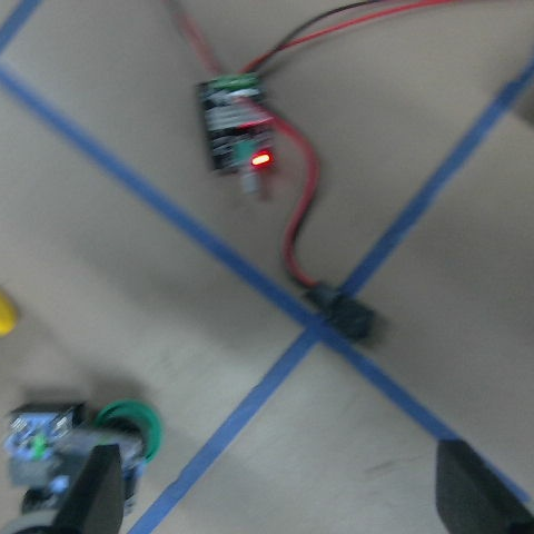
Determine the lateral and vertical displacement of the end effector required to align it with the black connector seen at x=350, y=317 in the gripper's own frame.
=> Right by 48 millimetres / up by 19 millimetres
